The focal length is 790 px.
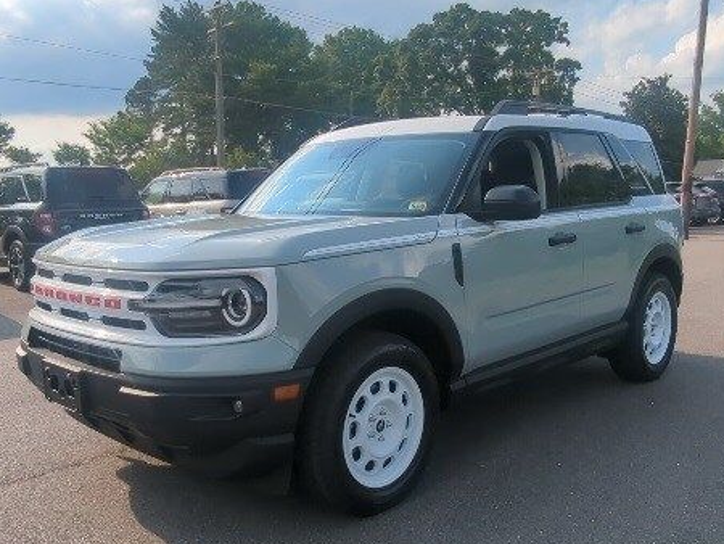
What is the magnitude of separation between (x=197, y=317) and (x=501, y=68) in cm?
5807

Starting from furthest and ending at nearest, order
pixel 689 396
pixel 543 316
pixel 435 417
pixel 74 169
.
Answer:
1. pixel 74 169
2. pixel 689 396
3. pixel 543 316
4. pixel 435 417

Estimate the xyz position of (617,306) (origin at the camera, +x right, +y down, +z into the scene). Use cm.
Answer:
(180, 24, 553)

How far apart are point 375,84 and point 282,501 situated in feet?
205

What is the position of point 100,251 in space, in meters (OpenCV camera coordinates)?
(-1.20, -0.09, 3.61)

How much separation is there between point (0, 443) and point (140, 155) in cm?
6293

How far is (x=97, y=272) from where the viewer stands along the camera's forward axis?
3.53 metres

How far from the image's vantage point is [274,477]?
159 inches

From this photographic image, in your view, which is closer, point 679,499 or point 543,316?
point 679,499

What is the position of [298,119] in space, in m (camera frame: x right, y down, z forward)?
(-5.27, -12.57, 65.65)

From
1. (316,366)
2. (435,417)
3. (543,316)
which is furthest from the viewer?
(543,316)

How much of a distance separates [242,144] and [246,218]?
2472 inches

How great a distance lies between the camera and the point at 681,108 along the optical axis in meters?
68.9

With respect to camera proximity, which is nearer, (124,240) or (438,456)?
(124,240)

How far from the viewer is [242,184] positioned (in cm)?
1505

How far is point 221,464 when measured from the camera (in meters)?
3.26

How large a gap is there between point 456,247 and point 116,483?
216cm

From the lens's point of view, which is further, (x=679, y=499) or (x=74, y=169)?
(x=74, y=169)

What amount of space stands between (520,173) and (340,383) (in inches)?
80.7

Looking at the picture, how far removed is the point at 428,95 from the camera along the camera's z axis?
5756cm

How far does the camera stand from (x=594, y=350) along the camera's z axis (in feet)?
17.5

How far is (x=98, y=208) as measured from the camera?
11.8 m

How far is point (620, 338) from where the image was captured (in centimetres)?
561
